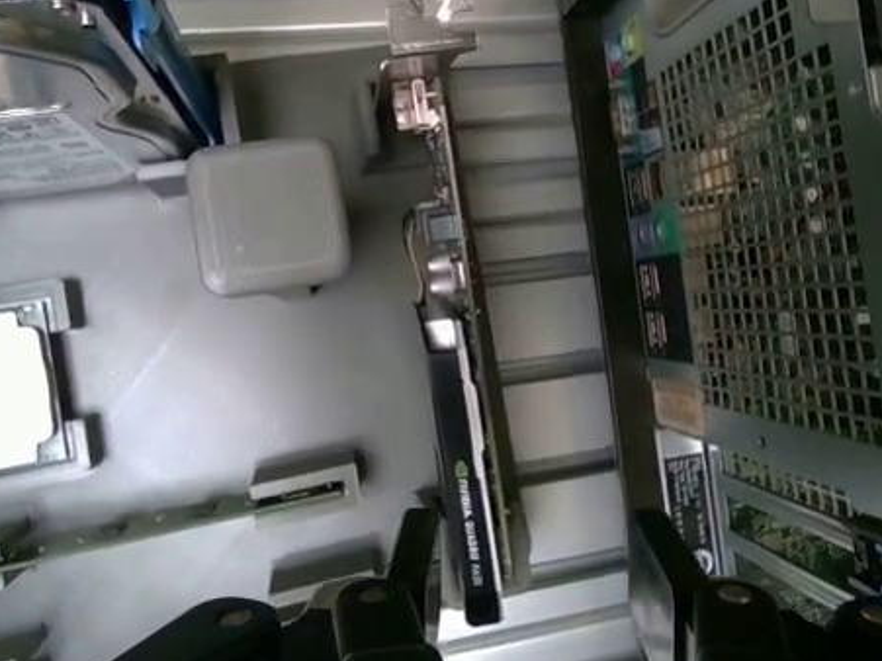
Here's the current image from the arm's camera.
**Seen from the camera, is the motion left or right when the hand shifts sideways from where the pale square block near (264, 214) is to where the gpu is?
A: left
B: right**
B

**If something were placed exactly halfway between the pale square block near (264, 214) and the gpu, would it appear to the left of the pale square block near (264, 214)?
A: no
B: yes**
A

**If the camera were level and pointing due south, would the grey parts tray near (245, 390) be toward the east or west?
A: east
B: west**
A

